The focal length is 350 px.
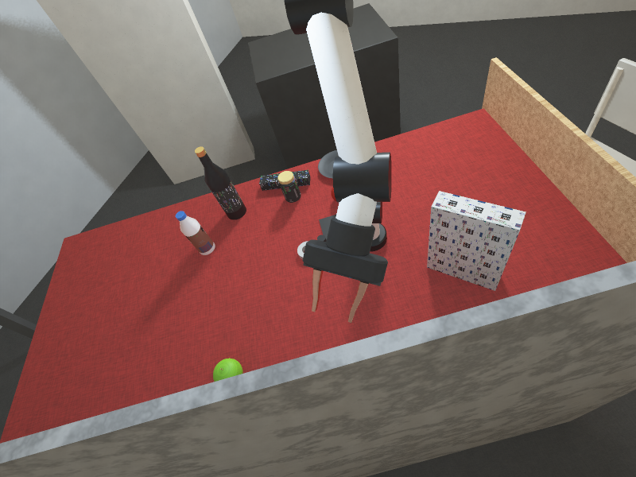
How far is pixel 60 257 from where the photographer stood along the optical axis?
1385mm

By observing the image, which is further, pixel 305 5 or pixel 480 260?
pixel 480 260

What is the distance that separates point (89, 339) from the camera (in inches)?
44.34

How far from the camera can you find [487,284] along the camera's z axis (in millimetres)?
938

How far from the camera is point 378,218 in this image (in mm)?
978

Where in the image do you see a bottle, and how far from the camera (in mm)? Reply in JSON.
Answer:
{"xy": [195, 234], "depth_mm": 1146}

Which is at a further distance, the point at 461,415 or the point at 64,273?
the point at 64,273

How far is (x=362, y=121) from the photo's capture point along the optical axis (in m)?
0.51

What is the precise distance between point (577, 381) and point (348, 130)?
0.68 metres

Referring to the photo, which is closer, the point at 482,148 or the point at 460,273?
the point at 460,273

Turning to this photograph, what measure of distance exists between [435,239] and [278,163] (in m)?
2.14

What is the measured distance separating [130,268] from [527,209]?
4.407 ft

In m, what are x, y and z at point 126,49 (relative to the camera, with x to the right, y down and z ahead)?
(-1.166, -1.146, 2.138)

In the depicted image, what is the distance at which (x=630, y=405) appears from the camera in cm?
146.6

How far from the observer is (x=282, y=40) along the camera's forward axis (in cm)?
233.3

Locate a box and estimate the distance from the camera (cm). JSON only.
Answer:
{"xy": [273, 183], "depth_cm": 133.1}

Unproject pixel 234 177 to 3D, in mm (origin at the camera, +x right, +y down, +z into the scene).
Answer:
(-676, -495, 2867)

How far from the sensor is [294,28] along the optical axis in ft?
1.64

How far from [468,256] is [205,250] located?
2.741 ft
